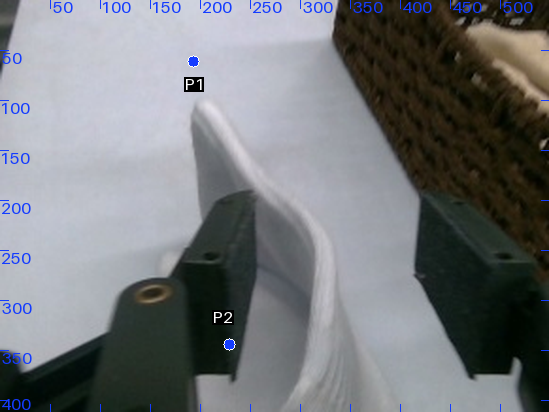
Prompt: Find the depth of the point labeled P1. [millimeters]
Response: 256 mm

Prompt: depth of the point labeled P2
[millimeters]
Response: 76 mm

